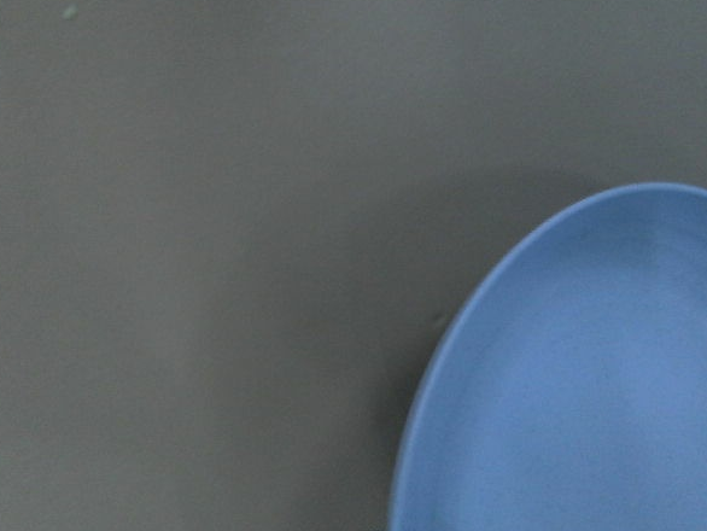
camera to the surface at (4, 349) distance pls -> Roughly 16.4 centimeters.
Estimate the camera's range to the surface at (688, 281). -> Roughly 21.1 centimeters.
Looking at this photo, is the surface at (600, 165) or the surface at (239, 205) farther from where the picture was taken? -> The surface at (600, 165).
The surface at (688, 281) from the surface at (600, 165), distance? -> Roughly 5.7 centimeters.
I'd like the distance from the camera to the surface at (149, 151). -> Roughly 17.9 centimeters.
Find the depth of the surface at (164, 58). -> Roughly 18.1 centimeters.
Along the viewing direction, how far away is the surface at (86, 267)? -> Roughly 17.2 centimeters.
